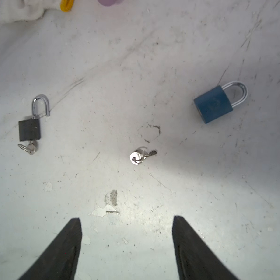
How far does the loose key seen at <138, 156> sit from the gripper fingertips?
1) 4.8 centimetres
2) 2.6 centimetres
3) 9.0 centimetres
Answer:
3)
